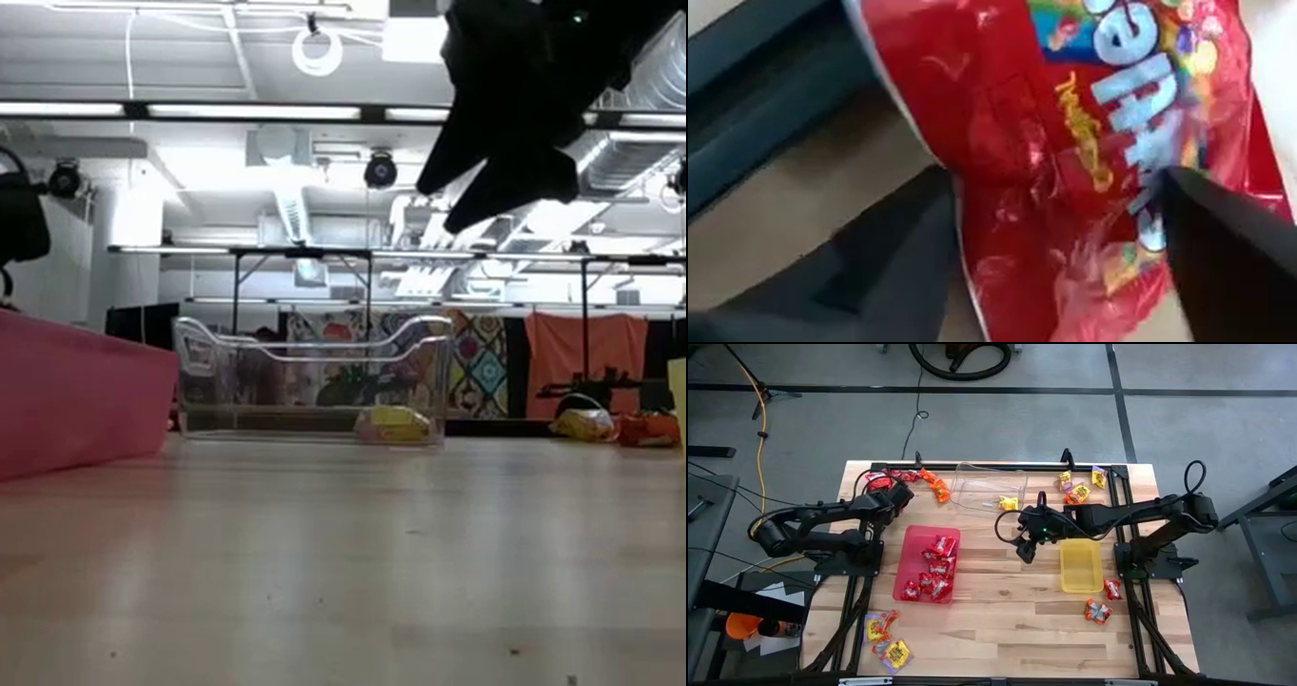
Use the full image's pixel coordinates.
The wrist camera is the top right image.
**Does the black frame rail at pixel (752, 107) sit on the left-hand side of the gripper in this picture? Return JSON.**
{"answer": true}

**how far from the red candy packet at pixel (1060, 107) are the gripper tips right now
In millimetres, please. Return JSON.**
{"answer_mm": 29}

